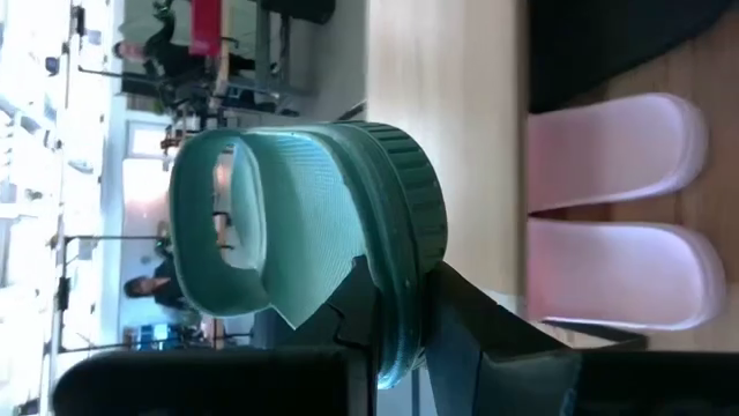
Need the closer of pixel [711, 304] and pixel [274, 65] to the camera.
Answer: The closer one is pixel [711, 304].
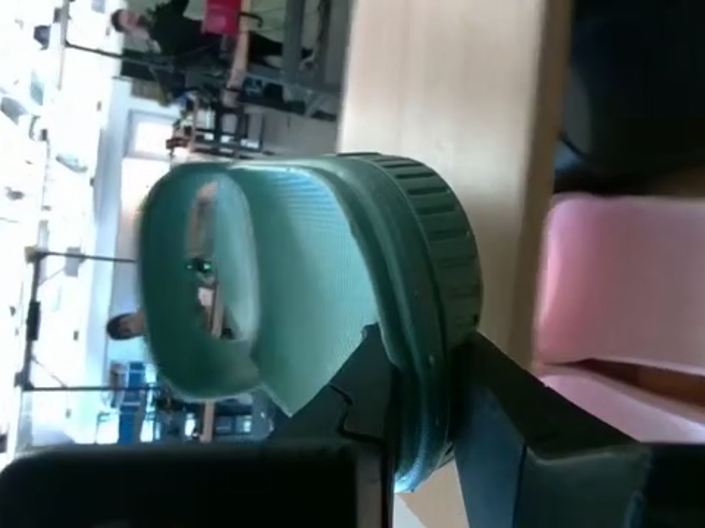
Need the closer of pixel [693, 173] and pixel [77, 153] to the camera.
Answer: The closer one is pixel [693, 173].
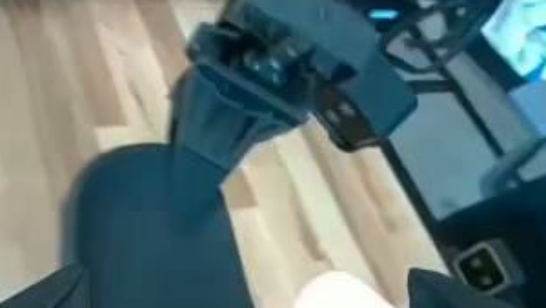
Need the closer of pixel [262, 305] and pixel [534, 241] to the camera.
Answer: The closer one is pixel [262, 305].
